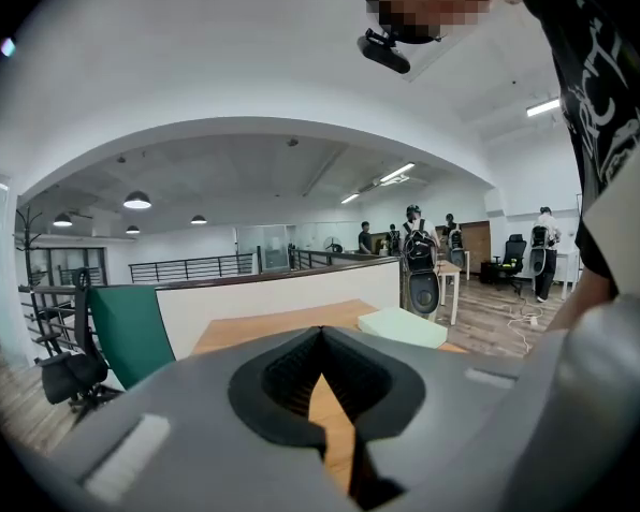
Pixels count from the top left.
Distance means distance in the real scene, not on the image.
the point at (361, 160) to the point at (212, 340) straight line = 16 feet
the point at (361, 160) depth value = 13 feet
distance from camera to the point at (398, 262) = 4 feet
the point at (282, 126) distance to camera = 3 feet
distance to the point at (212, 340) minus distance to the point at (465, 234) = -9 feet
